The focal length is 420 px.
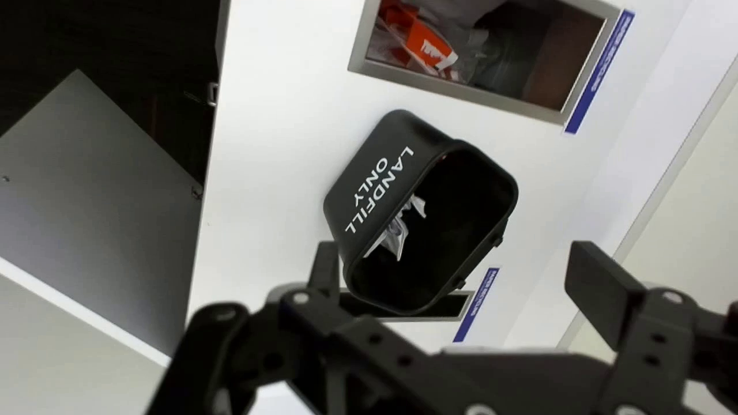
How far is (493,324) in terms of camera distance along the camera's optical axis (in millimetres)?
855

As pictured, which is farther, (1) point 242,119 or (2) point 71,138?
(2) point 71,138

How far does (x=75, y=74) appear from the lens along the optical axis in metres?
1.14

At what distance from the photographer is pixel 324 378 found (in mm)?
100

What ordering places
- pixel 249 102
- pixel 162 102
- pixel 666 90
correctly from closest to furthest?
pixel 249 102
pixel 666 90
pixel 162 102

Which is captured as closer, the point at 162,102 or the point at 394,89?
the point at 394,89

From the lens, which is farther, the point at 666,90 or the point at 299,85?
the point at 666,90

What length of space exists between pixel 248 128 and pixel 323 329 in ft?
1.41

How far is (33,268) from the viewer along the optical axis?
0.53 meters

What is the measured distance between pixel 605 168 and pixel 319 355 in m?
0.77

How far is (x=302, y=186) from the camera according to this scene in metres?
0.55

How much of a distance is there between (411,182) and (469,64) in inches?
9.51

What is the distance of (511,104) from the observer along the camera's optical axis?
598 millimetres

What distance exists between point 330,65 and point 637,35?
454 mm

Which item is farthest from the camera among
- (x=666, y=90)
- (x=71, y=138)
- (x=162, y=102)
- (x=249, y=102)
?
(x=162, y=102)

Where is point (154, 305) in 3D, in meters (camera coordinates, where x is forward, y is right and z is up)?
(0.702, -0.360, -0.159)

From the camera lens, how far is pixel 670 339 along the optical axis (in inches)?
3.64

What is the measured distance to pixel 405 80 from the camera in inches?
20.82

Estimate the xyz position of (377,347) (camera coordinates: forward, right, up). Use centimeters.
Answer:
(8.9, 0.1, -2.9)

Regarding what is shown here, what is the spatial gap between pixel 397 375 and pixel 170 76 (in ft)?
4.72

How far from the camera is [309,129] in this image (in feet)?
1.69

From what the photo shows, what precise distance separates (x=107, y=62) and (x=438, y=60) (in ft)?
3.67

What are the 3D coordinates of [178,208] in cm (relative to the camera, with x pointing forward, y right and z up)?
(107.0, -48.9, 0.3)
